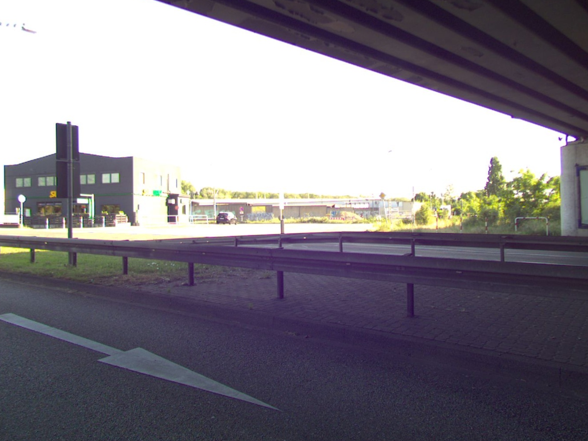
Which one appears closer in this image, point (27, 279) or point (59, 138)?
point (27, 279)

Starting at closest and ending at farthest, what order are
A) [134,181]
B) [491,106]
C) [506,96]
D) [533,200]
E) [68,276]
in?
[68,276]
[506,96]
[491,106]
[134,181]
[533,200]

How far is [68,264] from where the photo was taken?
1071 centimetres

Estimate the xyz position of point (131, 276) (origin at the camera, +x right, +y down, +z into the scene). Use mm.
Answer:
(-3240, 1076, 8719)

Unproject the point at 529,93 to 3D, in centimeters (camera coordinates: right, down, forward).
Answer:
(789, -418, 1519)

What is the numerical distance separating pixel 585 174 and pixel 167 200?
4362 centimetres

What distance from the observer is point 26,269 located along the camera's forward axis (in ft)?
33.6

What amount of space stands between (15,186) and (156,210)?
17096mm

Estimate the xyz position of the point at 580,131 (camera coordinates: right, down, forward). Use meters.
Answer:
(13.29, -4.03, 21.19)

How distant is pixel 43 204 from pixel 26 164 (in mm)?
5155

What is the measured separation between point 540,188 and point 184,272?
162ft

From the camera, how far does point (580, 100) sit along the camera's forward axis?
1525cm

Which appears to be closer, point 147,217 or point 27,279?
point 27,279

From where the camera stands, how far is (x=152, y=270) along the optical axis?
9.55m

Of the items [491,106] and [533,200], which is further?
[533,200]

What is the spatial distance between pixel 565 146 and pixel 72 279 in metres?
22.6

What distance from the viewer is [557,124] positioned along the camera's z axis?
63.0 ft

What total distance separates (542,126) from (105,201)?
140ft

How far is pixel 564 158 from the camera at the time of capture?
22.2 meters

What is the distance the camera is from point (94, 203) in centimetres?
4794

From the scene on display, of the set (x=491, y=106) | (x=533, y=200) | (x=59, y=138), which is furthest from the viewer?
(x=533, y=200)

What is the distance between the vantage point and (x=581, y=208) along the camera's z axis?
70.9ft

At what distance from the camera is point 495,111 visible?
16.3 m
